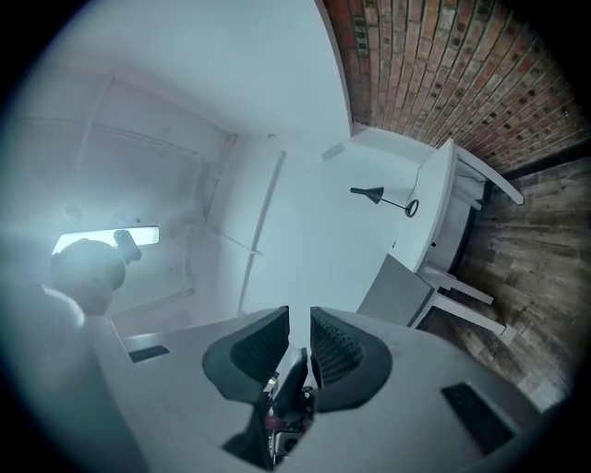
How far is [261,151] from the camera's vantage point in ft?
4.564

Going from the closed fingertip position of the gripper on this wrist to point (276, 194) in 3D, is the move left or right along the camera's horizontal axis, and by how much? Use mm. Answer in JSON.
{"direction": "left", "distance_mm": 250}

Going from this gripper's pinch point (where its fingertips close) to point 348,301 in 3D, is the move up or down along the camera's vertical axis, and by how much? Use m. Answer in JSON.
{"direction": "down", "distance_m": 0.546}

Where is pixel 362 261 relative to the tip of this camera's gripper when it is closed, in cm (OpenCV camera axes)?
(53.3, 15.9, 102.5)

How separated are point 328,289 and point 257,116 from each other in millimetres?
1742

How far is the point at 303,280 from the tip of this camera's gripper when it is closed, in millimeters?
1303

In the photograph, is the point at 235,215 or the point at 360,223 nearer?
the point at 360,223

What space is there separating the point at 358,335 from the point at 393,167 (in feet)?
4.426

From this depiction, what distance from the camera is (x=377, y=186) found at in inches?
41.41

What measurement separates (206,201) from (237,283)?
1215 mm

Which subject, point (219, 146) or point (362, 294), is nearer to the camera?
point (362, 294)

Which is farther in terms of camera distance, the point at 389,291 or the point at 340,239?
the point at 340,239

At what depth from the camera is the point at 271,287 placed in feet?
4.951

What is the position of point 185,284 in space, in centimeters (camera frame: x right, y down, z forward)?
(-208.1, 84.1, 201.3)

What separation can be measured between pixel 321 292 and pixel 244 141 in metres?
1.963

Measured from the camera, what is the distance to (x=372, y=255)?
1.098 metres

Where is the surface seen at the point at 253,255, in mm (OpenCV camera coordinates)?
(-551, 211, 1561)

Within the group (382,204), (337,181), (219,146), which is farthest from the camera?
(219,146)

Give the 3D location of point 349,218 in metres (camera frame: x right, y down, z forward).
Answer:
(0.416, -0.161, 1.157)

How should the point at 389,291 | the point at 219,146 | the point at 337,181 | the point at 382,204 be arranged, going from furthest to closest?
the point at 219,146 > the point at 337,181 > the point at 382,204 > the point at 389,291

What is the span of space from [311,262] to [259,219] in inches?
28.25

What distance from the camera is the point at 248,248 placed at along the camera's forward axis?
153.0 centimetres

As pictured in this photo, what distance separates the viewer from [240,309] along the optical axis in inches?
68.02

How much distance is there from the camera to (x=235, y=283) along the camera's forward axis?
166.4 cm

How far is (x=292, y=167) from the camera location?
1.332 m

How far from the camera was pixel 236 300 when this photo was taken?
5.543ft

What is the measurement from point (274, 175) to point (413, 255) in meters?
1.364
